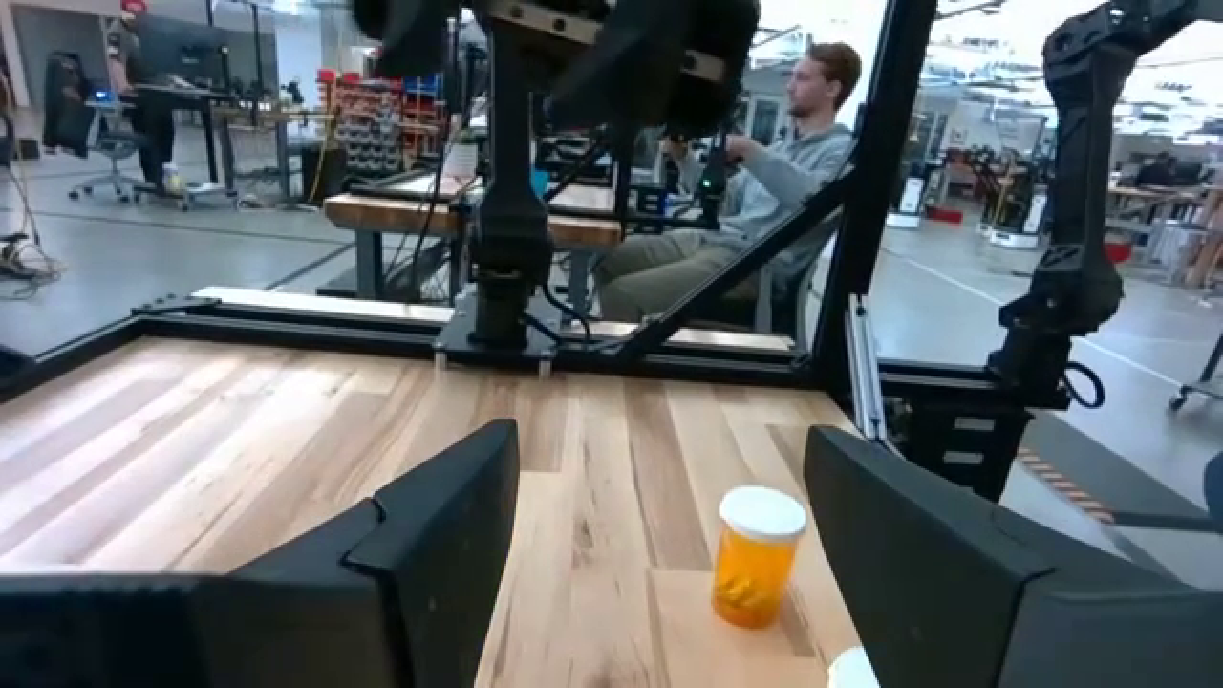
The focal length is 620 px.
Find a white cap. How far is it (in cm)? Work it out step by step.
Position in the image: (761, 513)
Edges: (722, 504), (805, 525)
Span in pixels = sqrt((805 - 722)**2 + (525 - 504)**2) = 86 px
Physical span ~ 4.5 cm
Distance from the camera = focal length * physical span / span in pixels = 620 * 4.5 / 86 = 32.4 cm
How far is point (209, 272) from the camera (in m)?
3.346
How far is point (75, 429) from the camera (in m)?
0.468
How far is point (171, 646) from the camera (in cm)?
3.6
